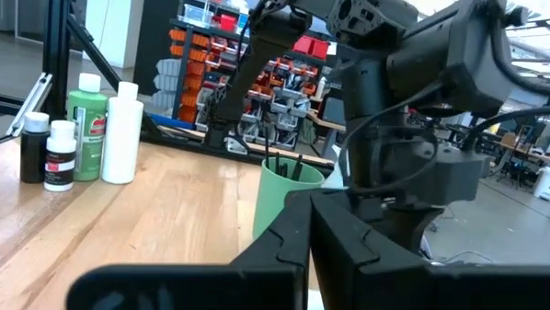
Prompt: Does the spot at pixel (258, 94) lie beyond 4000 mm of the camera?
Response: no

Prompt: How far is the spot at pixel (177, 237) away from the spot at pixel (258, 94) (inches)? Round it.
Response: Straight line: 77 in.

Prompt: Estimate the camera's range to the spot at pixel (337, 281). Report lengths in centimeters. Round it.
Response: About 7 cm from the camera.

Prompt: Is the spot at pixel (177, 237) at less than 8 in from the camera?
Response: no

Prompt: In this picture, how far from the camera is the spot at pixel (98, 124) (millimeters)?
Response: The spot at pixel (98, 124) sits about 454 mm away.

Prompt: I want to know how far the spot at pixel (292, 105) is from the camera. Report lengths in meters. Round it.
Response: I'd estimate 2.27 m.

